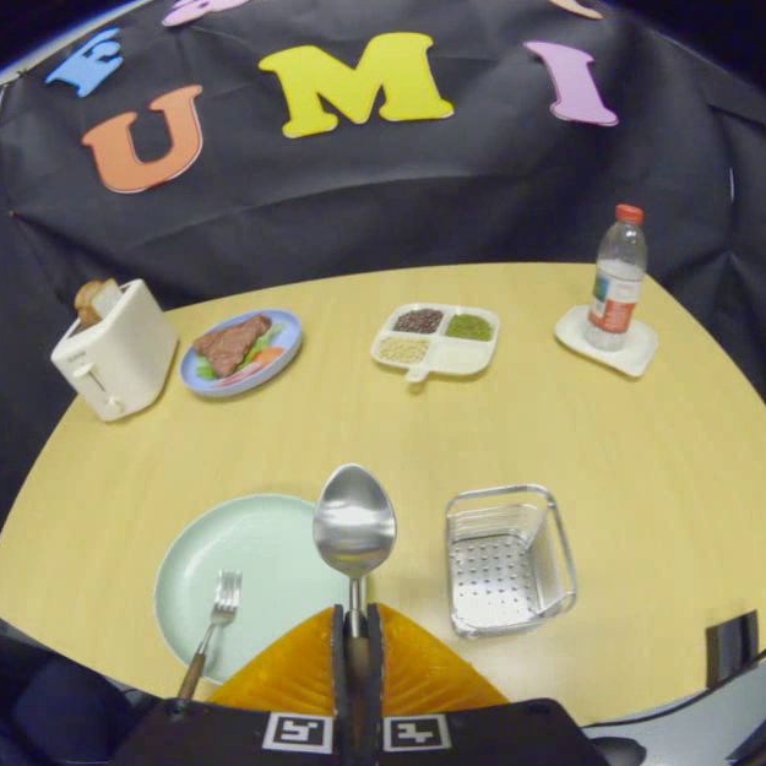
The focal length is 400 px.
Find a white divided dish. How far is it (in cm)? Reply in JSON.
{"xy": [436, 338], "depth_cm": 50.1}
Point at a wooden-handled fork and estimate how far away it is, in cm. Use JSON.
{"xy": [219, 617], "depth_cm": 30.1}
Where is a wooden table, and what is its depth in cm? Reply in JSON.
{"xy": [653, 481], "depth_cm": 32.2}
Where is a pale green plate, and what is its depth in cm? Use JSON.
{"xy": [264, 558], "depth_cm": 33.8}
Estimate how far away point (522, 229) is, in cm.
70.1
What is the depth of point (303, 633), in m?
0.116
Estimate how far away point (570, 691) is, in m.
0.216
